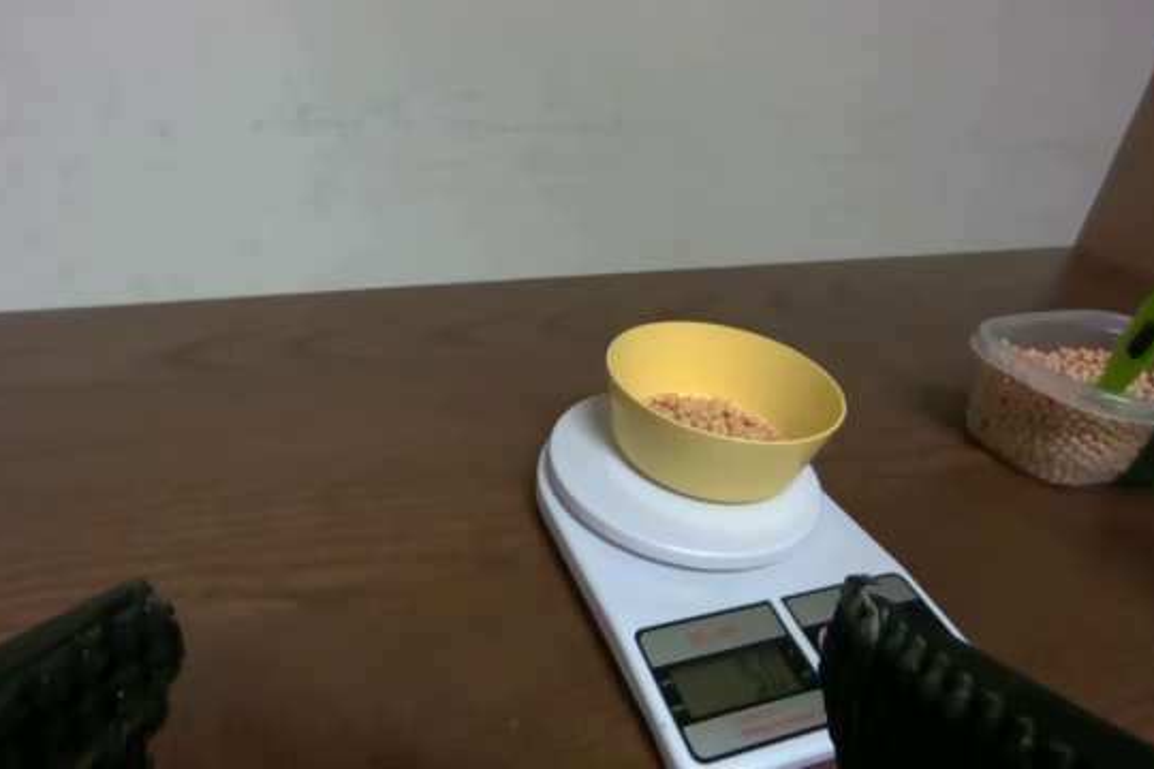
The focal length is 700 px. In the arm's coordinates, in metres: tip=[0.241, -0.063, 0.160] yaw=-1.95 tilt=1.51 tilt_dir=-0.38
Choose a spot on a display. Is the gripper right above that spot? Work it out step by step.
Display: at (738, 673)
Spot straight below the gripper: below the image
Error right in the image ≈ 0.102 m
Error up in the image ≈ 0.117 m
Image right, in the arm's axes = (cos(yaw), sin(yaw)) = (cos(-1.95), sin(-1.95)) = (-0.370, -0.929)
Image up, in the arm's axes = (-sin(yaw), cos(yaw)) = (0.929, -0.370)
Move = error right × image right + error up × image up = 0.102 × (-0.370, -0.929) + 0.117 × (0.929, -0.370) = (0.071, -0.138) m
Goal = tip + move = (0.241, -0.063) + (0.071, -0.138) = (0.312, -0.201) m
Length of the move = √(0.071² + (-0.138)²) = 0.155 m
Lined up (within 0.02 m)? 0.155 ≥ 0.02, so no
